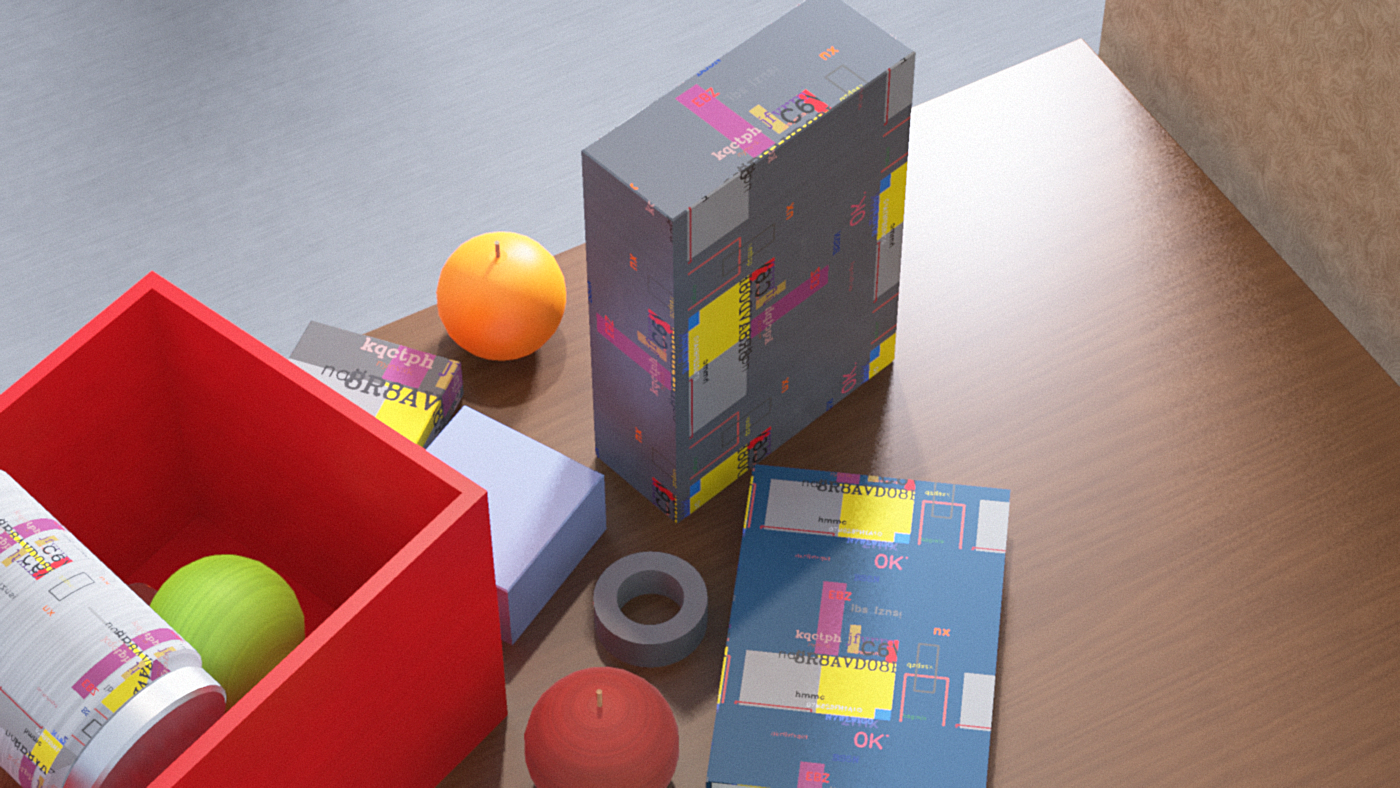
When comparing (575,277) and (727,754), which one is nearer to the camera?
(727,754)

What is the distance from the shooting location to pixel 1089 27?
2.831 metres

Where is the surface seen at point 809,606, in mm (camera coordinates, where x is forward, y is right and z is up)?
(1462, 51, -99)

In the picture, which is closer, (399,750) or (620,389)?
(399,750)

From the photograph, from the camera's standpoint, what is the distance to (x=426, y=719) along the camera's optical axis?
138.5cm

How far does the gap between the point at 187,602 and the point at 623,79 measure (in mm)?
1523

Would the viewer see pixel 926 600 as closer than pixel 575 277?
Yes

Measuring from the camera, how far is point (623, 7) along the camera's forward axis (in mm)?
2850

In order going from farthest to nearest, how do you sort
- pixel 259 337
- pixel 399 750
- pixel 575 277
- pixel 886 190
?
pixel 259 337, pixel 575 277, pixel 886 190, pixel 399 750

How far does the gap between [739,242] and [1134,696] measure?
284mm

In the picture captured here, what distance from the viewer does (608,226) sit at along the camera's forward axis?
1.403 m

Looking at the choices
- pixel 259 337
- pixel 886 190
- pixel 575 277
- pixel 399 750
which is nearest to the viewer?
pixel 399 750

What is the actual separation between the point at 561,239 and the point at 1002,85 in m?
0.996

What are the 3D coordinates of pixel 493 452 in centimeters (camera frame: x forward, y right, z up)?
(149.6, -9.9, -2.8)

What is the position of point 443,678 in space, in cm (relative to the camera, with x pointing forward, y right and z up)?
(137.8, -11.3, -12.5)

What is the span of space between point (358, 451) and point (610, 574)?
17.0 centimetres

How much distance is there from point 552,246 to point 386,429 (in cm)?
132.7

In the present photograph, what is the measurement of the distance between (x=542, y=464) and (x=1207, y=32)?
443 millimetres

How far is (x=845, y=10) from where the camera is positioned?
143.8 centimetres

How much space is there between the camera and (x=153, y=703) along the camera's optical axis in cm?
122.9

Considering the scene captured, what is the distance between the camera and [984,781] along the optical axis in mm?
1400

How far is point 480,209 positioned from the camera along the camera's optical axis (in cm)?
269.1

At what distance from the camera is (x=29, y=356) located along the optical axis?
101.86 inches
